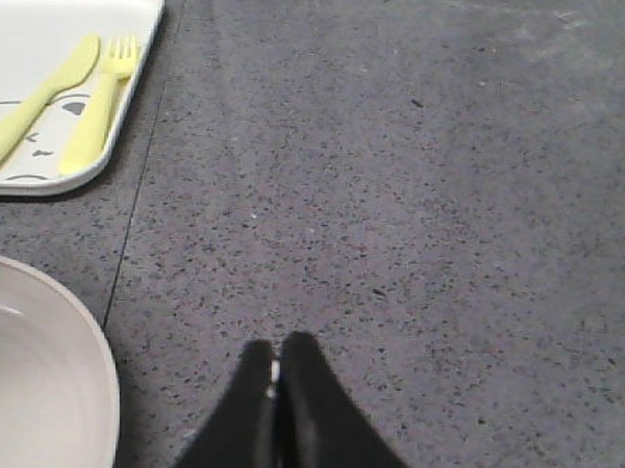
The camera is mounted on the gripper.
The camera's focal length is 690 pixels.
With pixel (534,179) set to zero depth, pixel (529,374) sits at -10.2 centimetres.
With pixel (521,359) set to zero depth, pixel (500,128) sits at 13.6 centimetres.
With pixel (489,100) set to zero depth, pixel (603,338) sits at -15.0 centimetres.
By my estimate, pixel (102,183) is 37.9 centimetres from the camera.
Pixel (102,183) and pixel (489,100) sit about 25.5 centimetres from each other.
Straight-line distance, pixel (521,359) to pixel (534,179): 13.3 centimetres.
